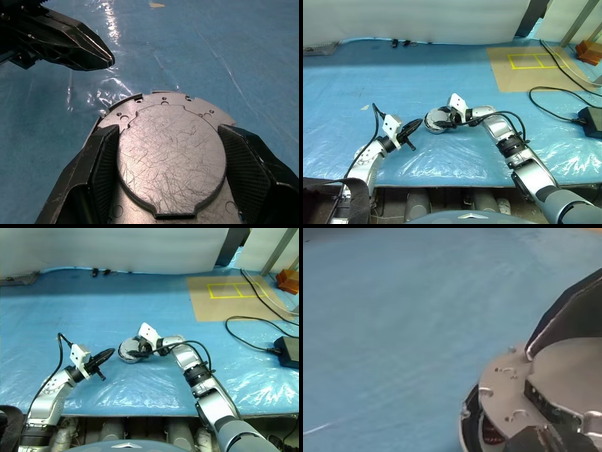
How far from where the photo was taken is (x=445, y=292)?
32.5cm

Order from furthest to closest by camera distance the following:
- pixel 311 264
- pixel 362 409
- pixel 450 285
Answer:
1. pixel 311 264
2. pixel 450 285
3. pixel 362 409

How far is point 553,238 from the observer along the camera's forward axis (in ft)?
1.395

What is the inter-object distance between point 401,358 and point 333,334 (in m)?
0.055

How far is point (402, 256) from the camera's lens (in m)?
0.398

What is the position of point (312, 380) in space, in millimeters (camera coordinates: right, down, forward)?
(-76, 23, 236)

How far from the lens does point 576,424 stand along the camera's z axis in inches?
5.13

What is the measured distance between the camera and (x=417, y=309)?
0.994 ft

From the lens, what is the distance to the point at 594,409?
0.431 ft

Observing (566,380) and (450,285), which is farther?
(450,285)

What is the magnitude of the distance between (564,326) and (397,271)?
0.218 m

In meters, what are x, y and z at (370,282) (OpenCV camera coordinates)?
(-0.064, -0.044, 0.350)

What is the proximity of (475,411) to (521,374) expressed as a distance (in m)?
0.023

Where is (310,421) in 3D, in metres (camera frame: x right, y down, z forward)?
(-0.068, 0.040, 0.206)

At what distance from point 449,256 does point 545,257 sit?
85 mm

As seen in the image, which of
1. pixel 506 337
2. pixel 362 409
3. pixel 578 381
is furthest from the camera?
pixel 506 337

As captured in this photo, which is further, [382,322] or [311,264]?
[311,264]

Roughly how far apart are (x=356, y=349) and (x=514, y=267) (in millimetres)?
164

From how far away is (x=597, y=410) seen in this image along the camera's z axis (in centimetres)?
13.1

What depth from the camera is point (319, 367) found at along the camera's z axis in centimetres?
24.8

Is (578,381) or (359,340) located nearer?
(578,381)

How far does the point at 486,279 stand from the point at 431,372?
0.132m

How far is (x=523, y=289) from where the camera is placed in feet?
1.062
